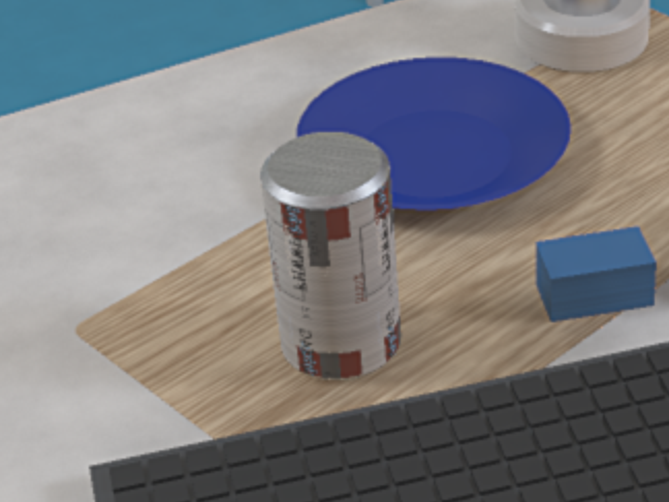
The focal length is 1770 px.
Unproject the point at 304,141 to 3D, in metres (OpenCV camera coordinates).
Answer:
(-0.015, -0.057, 0.924)

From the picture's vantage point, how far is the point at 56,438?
93.9 cm

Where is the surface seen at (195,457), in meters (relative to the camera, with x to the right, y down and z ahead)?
(-0.069, 0.103, 0.895)

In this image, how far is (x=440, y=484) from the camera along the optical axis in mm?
865

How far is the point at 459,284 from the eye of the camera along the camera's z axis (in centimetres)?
101.6

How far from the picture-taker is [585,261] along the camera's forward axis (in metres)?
0.973

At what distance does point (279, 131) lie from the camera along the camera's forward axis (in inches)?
45.54

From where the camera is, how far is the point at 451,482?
0.866 meters

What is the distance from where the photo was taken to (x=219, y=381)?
965mm

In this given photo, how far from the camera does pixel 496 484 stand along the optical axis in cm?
86.2

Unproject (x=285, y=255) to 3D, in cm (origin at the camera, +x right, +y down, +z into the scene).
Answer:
(-2.5, 0.2, 91.2)

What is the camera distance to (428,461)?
879 mm
